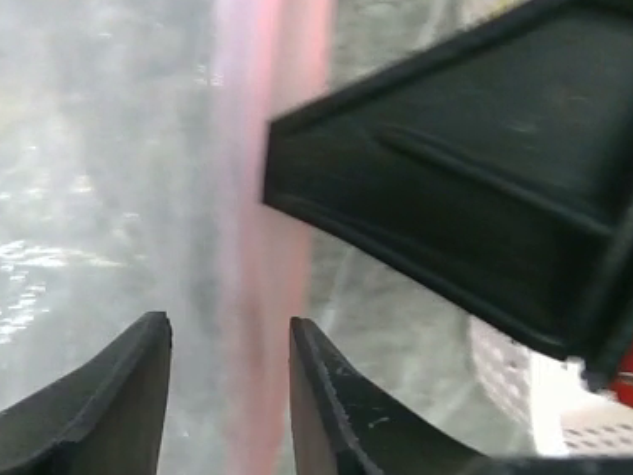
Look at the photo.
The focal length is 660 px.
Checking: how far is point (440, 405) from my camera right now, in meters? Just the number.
0.340

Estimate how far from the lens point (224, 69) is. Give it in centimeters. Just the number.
29.0

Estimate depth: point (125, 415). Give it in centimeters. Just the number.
9.7

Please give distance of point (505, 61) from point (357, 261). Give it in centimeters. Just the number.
20.3

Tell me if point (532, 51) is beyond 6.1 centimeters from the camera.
Yes.

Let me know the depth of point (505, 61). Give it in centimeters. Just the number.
12.1

